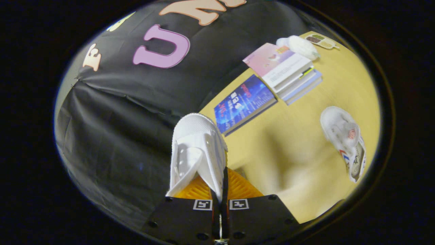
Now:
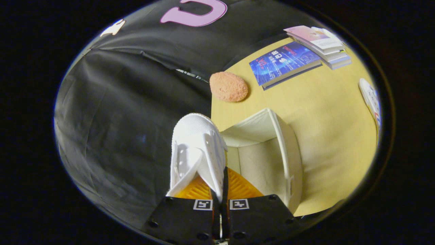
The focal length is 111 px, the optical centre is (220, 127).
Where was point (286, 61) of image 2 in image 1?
[240, 106]
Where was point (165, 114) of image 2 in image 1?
[154, 155]
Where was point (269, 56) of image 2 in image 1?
[228, 101]
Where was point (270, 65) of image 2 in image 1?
[228, 112]
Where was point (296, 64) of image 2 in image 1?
[247, 110]
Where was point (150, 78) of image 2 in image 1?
[137, 123]
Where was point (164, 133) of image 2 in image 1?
[156, 169]
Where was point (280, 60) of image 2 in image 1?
[235, 106]
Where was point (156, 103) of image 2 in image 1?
[145, 146]
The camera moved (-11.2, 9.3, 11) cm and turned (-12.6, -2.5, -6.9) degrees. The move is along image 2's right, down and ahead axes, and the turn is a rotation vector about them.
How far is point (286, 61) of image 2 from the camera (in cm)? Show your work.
Match in image 1: (240, 106)
Lens distortion: too large to triangulate
Depth ≈ 25.6 cm
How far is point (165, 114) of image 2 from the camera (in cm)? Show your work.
Match in image 1: (154, 155)
Lens distortion: too large to triangulate
Depth ≈ 51.2 cm
